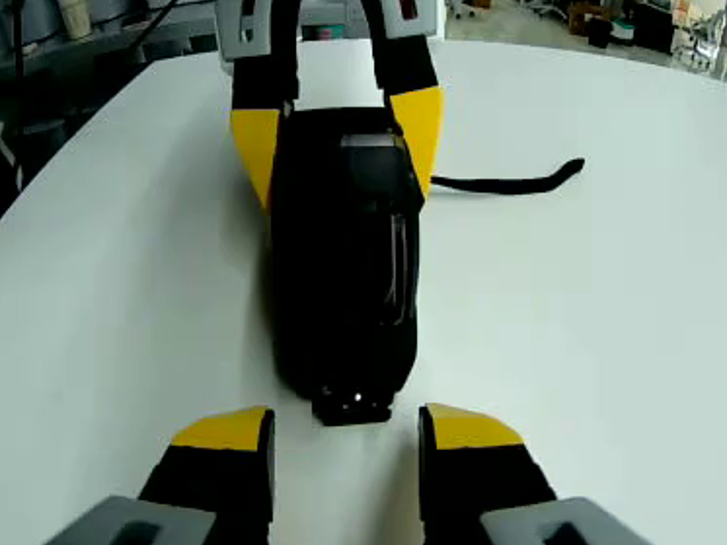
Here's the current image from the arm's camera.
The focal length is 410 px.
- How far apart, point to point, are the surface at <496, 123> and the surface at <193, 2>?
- 111.2 cm
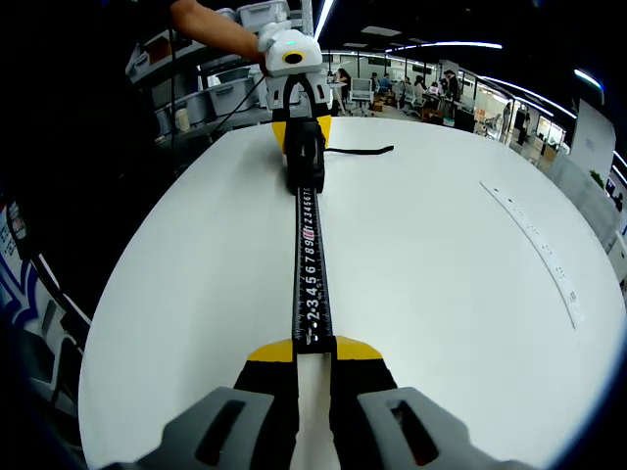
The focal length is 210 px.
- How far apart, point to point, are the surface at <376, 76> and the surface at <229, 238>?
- 642.3 cm
